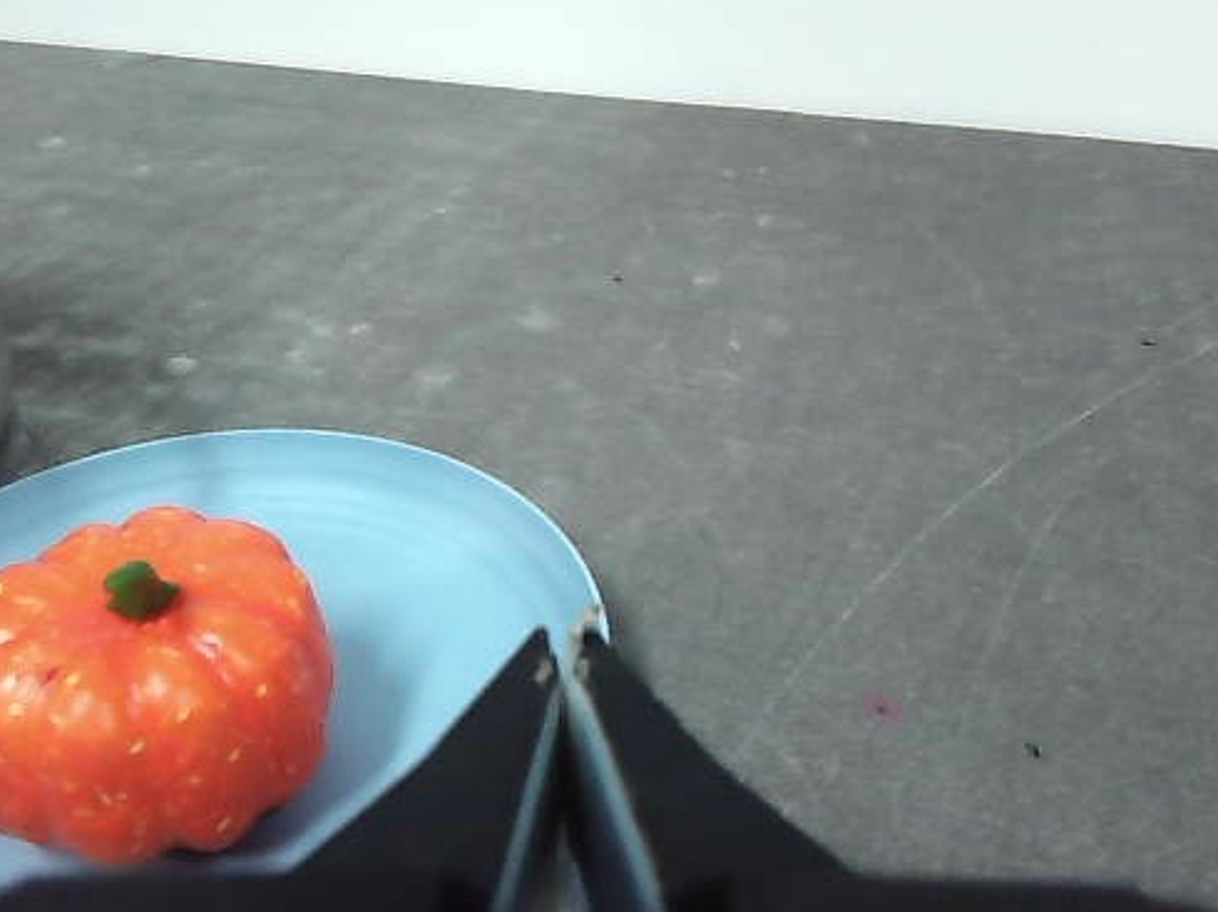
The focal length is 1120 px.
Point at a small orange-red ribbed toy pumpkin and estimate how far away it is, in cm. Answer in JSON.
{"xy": [142, 682], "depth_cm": 22.3}
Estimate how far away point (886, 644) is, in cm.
31.2
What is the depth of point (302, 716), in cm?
24.0
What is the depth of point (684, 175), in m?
0.633
